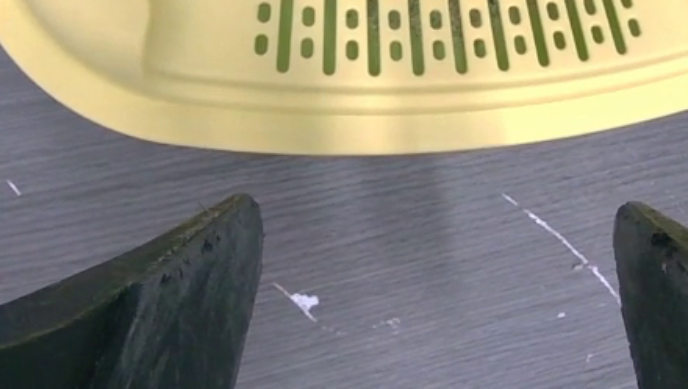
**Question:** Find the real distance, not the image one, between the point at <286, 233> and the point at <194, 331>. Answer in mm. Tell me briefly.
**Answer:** Between the point at <286, 233> and the point at <194, 331>, the distance is 171 millimetres.

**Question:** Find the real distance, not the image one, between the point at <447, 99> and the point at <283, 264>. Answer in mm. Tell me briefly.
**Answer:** Between the point at <447, 99> and the point at <283, 264>, the distance is 120 millimetres.

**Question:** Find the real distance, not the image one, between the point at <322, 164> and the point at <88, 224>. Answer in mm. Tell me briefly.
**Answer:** Between the point at <322, 164> and the point at <88, 224>, the distance is 94 millimetres.

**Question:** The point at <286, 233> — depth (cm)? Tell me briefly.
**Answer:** In camera coordinates, the point at <286, 233> has a depth of 28.9 centimetres.

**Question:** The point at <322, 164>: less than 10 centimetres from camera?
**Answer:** no

